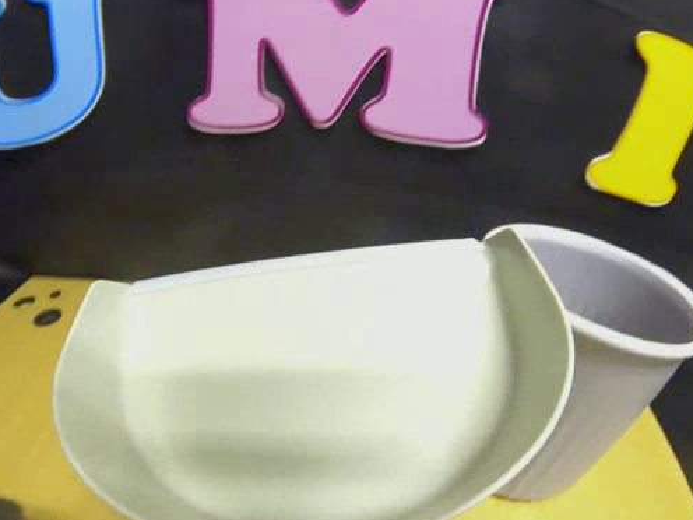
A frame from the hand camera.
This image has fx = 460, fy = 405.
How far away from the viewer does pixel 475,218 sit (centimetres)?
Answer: Around 47.7 centimetres
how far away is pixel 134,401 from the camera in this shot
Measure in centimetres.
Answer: Around 16.2 centimetres
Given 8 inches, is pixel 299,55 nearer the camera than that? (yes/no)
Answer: No
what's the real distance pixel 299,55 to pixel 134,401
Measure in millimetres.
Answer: Around 346 millimetres
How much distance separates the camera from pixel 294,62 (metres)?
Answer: Around 0.369 metres
